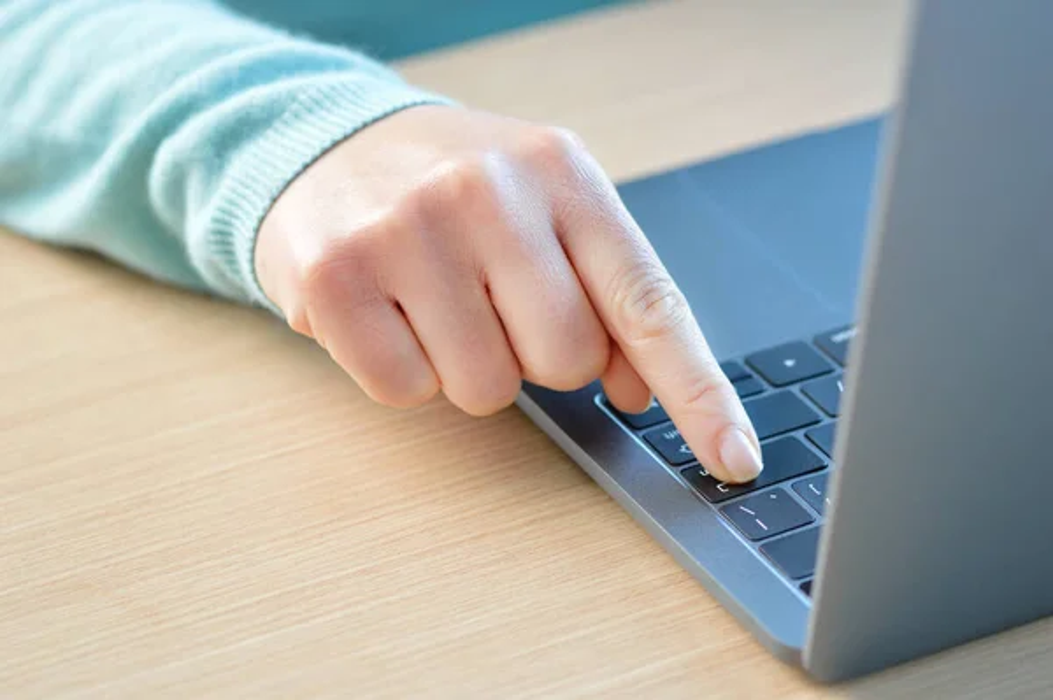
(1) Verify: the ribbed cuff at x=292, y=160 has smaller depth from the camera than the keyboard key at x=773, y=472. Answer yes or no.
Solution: no
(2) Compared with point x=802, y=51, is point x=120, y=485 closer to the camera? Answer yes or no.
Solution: yes
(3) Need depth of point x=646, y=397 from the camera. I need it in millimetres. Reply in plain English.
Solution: It's about 472 mm away.
